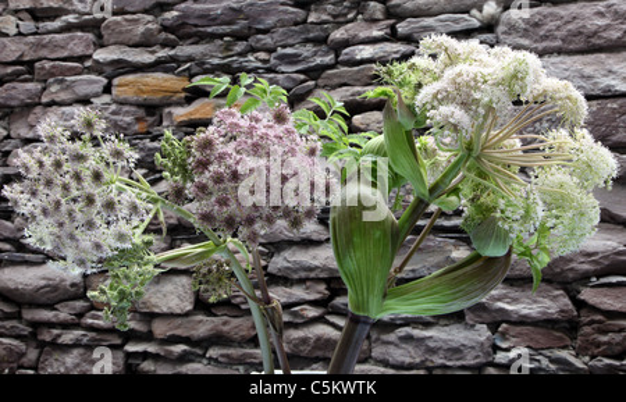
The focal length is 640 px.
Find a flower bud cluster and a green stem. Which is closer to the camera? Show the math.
Flower bud cluster: at (252, 173), depth ≈ 56.1 cm
Green stem: at (227, 255), depth ≈ 66.0 cm
Compare the depths: 56.1 < 66.0
Closer: flower bud cluster
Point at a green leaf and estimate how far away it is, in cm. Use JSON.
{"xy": [363, 246], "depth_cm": 58.7}
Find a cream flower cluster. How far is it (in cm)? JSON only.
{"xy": [483, 86], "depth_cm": 51.8}
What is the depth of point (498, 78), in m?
0.522
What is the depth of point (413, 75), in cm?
57.8
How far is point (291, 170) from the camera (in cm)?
56.5
